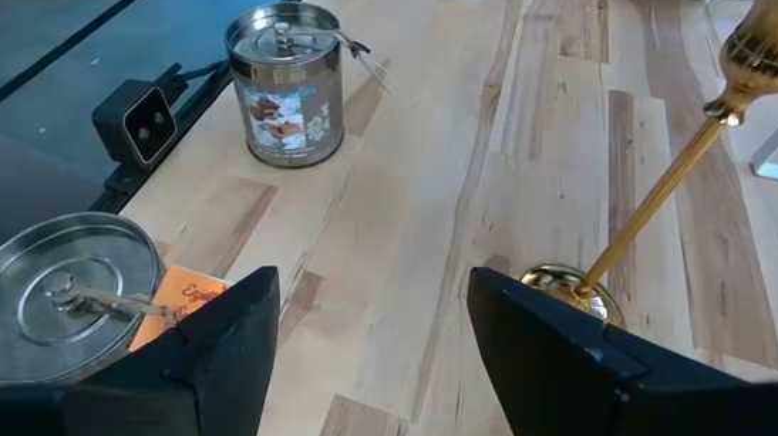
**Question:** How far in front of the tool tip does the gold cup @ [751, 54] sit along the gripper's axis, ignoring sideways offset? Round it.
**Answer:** 0.04 m or so.

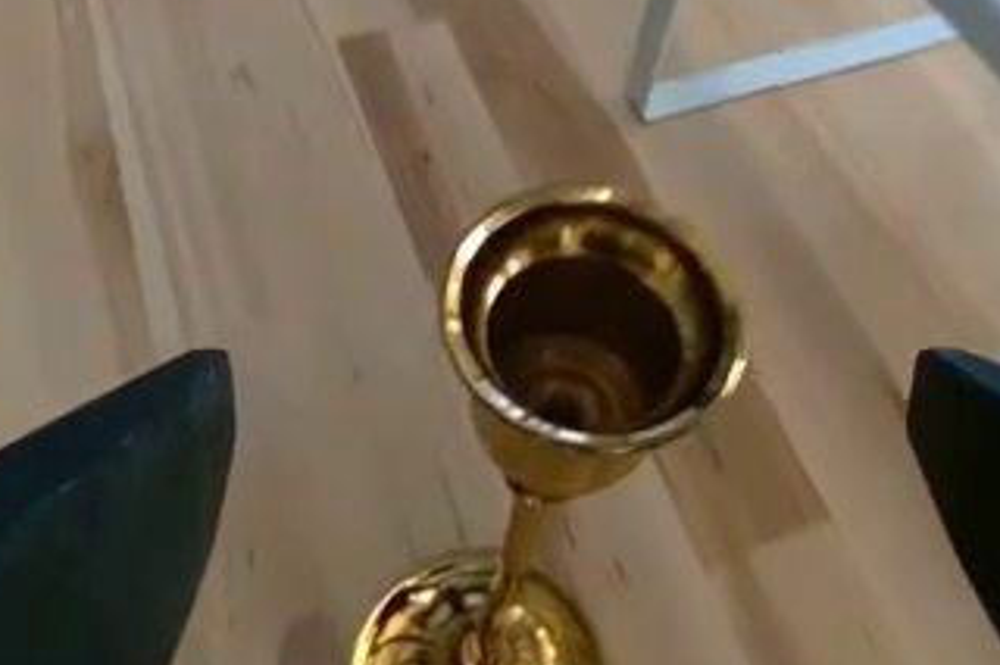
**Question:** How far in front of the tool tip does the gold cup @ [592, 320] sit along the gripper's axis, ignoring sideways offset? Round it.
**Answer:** 0.01 m or so.

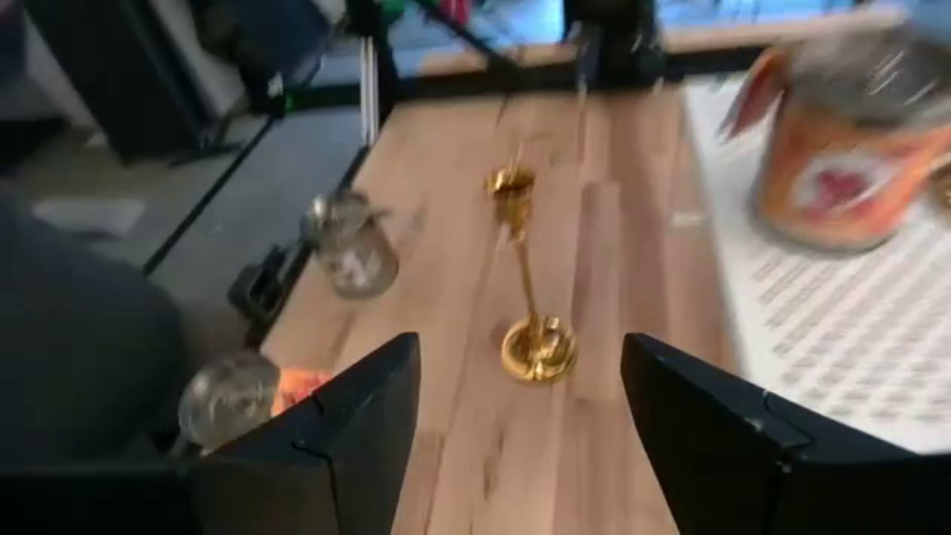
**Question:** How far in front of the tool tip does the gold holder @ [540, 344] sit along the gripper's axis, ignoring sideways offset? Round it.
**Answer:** 0.28 m or so.

